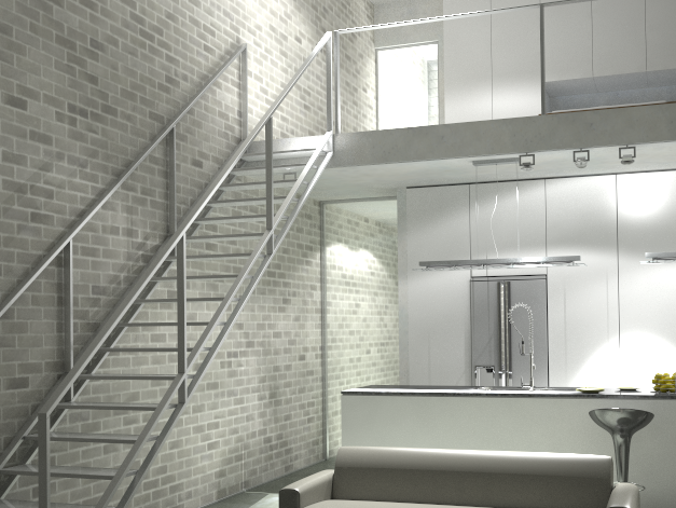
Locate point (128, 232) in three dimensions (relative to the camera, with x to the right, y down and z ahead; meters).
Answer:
(-1.57, -0.16, 7.14)

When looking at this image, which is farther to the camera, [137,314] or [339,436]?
[339,436]

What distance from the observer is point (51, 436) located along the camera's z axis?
5718 mm

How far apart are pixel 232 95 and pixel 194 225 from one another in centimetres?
155

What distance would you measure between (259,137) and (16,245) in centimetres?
401

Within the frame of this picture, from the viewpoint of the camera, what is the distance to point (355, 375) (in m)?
10.9

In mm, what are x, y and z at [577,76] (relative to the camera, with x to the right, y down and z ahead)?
(2866, -2126, 11751)

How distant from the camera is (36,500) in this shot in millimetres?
5922

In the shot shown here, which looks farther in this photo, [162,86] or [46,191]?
[162,86]

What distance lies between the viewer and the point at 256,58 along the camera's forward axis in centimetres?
955

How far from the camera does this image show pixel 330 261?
36.2 feet

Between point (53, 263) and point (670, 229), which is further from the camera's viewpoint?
point (670, 229)

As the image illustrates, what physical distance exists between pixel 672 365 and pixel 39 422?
256 inches

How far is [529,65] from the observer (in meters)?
11.9

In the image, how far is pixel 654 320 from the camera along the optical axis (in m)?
9.24

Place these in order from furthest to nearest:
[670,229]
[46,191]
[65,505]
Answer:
[670,229] → [46,191] → [65,505]

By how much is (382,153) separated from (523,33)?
166 inches

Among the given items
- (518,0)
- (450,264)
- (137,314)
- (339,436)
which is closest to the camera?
(137,314)

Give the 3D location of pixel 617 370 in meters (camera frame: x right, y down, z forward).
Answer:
(2.70, 1.13, 9.32)

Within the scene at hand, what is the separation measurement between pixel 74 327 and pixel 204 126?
2628 mm

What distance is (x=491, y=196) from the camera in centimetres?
984

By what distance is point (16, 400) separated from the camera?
579 cm

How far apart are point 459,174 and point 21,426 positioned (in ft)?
16.7
